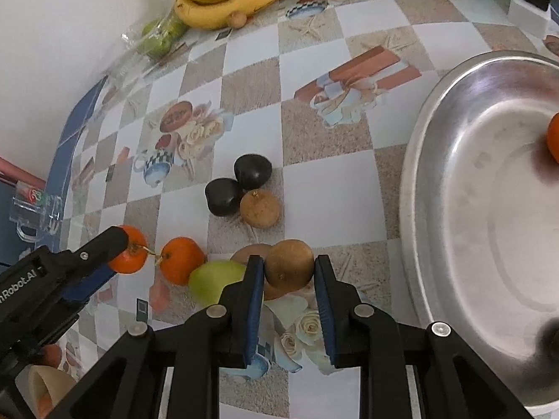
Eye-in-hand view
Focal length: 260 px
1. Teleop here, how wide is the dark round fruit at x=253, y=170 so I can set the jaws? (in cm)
Maybe 2.6 cm.
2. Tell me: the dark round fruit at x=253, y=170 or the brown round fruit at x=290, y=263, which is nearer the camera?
That would be the brown round fruit.
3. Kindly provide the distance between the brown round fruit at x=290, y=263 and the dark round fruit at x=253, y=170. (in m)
0.079 m
